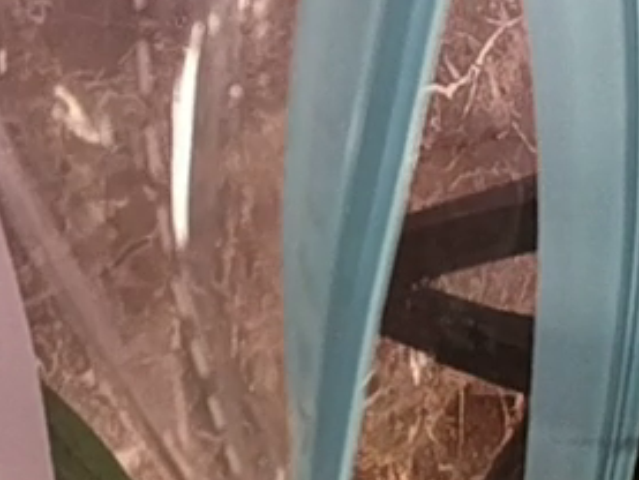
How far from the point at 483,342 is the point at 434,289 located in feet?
0.046

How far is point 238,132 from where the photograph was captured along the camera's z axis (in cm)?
30.6

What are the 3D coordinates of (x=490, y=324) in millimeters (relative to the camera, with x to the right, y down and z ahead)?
(30, 15, 137)

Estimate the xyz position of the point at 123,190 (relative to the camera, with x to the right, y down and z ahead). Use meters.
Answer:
(-0.065, -0.017, 0.258)

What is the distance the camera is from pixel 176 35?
0.284 meters

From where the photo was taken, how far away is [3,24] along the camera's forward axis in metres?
0.225

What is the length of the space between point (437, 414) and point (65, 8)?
27.8cm

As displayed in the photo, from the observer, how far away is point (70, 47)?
24.5 cm

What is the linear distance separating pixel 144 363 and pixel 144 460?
0.033m

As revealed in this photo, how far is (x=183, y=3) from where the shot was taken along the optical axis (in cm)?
28.8

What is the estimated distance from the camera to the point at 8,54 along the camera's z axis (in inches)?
8.88

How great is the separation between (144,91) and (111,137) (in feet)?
0.077

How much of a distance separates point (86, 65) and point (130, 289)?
0.076 metres

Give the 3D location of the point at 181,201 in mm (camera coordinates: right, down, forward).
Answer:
(-49, -14, 279)

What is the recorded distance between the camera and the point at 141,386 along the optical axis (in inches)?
10.07

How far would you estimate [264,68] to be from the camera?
1.056ft

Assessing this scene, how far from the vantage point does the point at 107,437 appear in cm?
24.2
